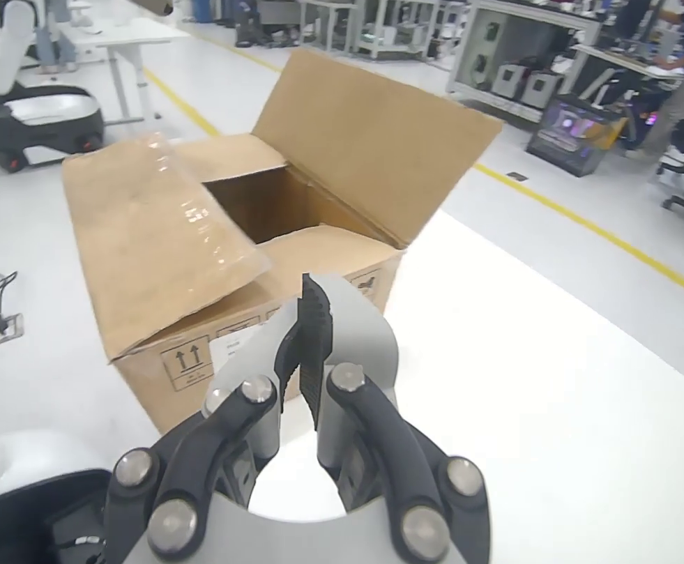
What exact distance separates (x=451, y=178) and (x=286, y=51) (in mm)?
5451

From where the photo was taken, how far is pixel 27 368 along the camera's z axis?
35.14 inches

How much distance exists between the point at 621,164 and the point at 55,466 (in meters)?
3.87

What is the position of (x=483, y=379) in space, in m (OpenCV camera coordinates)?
(0.166, 0.119, 0.408)

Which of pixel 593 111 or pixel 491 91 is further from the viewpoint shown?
pixel 491 91

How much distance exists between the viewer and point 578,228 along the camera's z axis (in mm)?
2041

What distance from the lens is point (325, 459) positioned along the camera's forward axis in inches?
3.56

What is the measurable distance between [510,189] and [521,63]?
5.373ft

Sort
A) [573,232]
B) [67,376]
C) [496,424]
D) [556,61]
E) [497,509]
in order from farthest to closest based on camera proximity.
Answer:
[556,61], [573,232], [67,376], [496,424], [497,509]

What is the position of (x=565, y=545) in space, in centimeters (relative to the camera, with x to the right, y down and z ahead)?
(20.1, 23.6, 28.8)

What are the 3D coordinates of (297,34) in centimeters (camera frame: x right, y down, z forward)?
(-69.7, -370.1, 504.9)

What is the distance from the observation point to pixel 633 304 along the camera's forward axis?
160.5 cm

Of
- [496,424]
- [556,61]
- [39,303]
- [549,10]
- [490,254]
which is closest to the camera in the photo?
[496,424]

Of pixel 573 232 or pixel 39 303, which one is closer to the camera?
pixel 39 303

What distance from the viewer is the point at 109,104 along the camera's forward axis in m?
2.52

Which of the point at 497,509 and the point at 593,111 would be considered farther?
the point at 593,111

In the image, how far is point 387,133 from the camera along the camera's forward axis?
332 millimetres

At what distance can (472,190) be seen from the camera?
7.233 ft

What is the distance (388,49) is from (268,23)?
5.960 ft

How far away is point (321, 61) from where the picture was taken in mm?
391

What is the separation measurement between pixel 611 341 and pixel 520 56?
3687 mm

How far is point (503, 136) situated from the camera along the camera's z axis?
2985 millimetres

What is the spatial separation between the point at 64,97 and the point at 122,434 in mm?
2006
